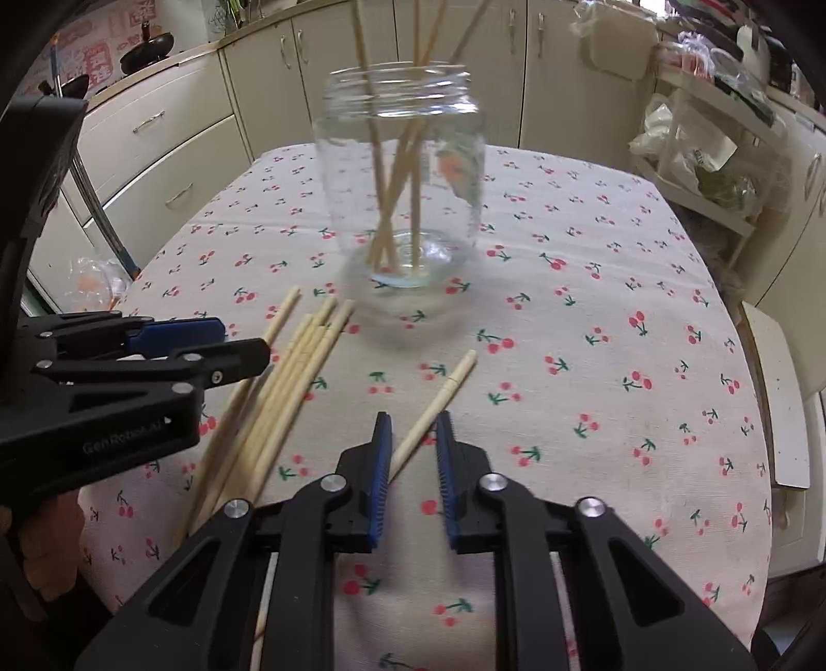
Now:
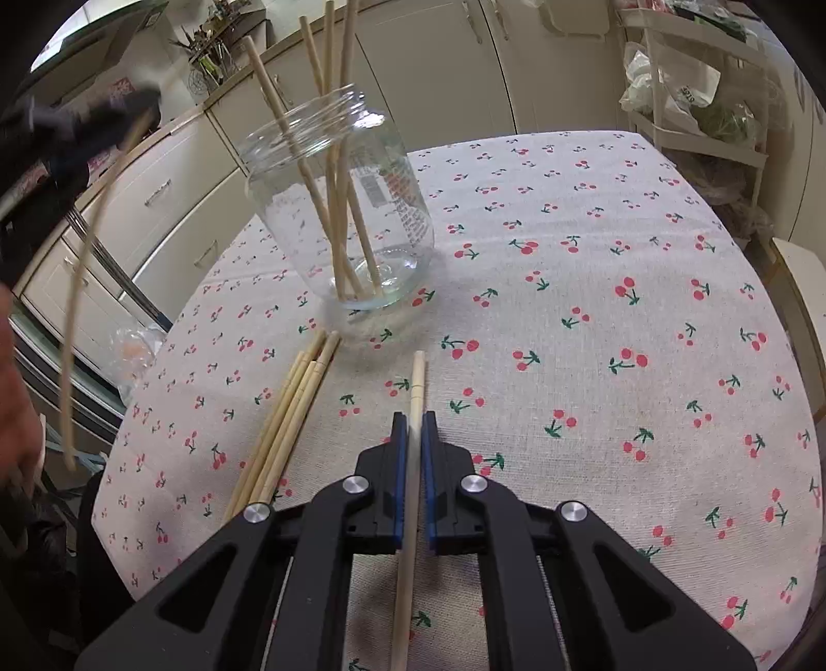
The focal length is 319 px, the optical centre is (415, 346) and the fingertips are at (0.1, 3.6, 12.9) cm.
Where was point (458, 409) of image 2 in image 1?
[496, 401]
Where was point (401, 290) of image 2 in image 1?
[432, 275]
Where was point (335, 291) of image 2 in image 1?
[367, 260]
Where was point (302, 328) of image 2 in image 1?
[317, 291]
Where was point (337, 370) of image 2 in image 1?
[363, 343]
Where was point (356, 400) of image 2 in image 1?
[387, 378]
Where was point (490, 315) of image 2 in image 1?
[523, 318]
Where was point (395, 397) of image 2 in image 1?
[431, 381]
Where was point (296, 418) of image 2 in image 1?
[301, 386]
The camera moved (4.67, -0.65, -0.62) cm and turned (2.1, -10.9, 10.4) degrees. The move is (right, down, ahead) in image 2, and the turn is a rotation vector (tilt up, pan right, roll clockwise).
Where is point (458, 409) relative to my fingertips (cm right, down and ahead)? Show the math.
In image 1: (496, 401)
Lens distortion: small
Without the rotation = (496, 401) rotated by (-2.1, 10.9, -10.4) degrees = (576, 395)
Shift in x = 576 - 458 = 118 px
Pixels from centre = 576 - 415 = 161 px
Depth = (focal length * move right - pixels from centre * move ahead) / shift = (319 * 4.67 - 161 * (-0.62)) / 118 = (1489.73 - (-99.82)) / 118 = 1589.55 / 118 = 13.5 cm
Right of the camera = (x - centre x) * depth / focal length = (458 - 415) * 13.5 / 319 = 1.8 cm
Down from the camera = (y - centre y) * depth / focal length = (409 - 346) * 13.5 / 319 = 2.7 cm
From the fingertips = (right, down, depth) - fingertips = (1.8, 2.7, 13.5) - (0.1, 3.6, 12.9) = (1.7, -0.9, 0.6) cm
Is that point where the fingertips would close? maybe
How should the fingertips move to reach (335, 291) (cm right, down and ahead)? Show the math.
In image 1: (367, 260)
Lens distortion: small
Without the rotation = (367, 260) rotated by (-2.1, 10.9, -10.4) degrees = (415, 278)
Shift in x = 415 - 335 = 80 px
Pixels from centre = 415 - 415 = 0 px
Depth = (focal length * move right - pixels from centre * move ahead) / shift = (319 * 4.67 - 0 * (-0.62)) / 80 = (1489.73 - 0) / 80 = 1489.73 / 80 = 18.6 cm
Right of the camera ≈ -4.8 cm
Down from the camera ≈ -3.3 cm
From the fingertips = (right, down, depth) - fingertips = (-4.8, -3.3, 18.6) - (0.1, 3.6, 12.9) = (-4.9, -6.9, 5.7) cm
Is that point where the fingertips would close? no
